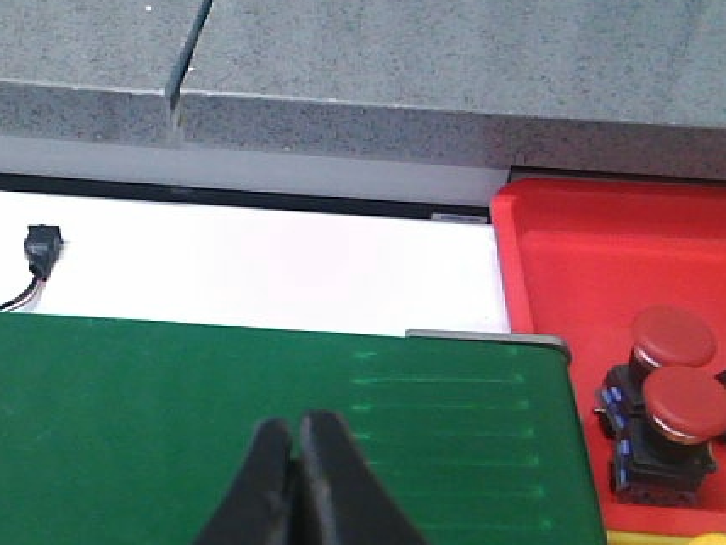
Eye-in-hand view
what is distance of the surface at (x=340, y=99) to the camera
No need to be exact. It's roughly 51 cm from the lens.
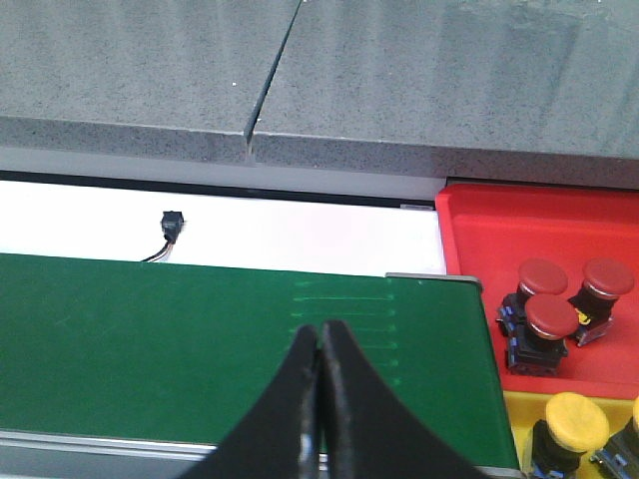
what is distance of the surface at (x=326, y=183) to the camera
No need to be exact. It's roughly 57 cm from the lens.
